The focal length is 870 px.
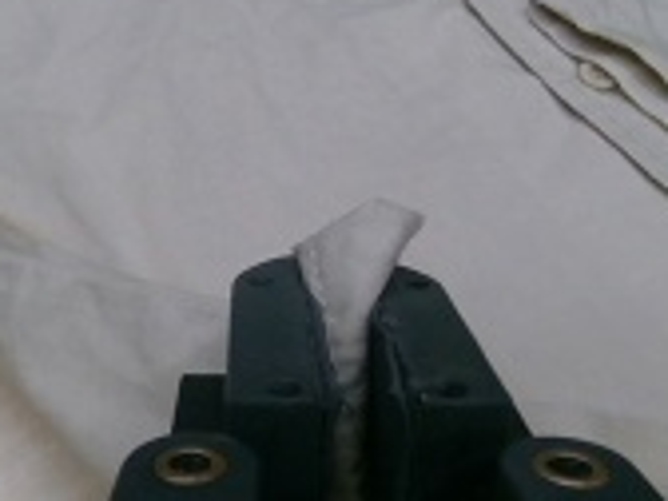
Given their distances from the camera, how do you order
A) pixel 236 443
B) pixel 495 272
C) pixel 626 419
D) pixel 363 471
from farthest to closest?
pixel 495 272, pixel 626 419, pixel 363 471, pixel 236 443

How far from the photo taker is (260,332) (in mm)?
95

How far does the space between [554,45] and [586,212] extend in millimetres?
57

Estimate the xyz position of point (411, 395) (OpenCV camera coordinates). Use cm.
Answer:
(0.7, 1.4, 8.3)

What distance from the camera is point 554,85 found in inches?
9.16

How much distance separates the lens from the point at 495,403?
8.1 cm

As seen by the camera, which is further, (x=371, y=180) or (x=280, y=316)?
(x=371, y=180)

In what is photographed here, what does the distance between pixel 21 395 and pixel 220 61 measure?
109 mm

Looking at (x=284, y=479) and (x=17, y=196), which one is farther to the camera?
(x=17, y=196)

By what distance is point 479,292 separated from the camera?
0.195 metres

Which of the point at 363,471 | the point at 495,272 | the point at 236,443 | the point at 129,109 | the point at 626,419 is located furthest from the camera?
the point at 129,109

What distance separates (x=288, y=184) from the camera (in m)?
0.212

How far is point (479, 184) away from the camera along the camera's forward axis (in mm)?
214

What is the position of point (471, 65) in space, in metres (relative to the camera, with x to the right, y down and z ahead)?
(0.036, -0.049, 0.238)

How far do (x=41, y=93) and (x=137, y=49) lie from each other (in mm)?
29

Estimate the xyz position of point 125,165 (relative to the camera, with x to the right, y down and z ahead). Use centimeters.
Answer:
(-5.3, -2.1, 21.4)

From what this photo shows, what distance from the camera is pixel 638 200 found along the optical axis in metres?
0.212

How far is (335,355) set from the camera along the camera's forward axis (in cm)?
11.0

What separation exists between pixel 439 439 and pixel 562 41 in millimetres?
185

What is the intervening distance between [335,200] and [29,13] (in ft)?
0.372

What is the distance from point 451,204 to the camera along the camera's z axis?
0.209m

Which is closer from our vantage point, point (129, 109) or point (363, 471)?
point (363, 471)

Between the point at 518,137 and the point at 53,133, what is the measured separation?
0.119 m
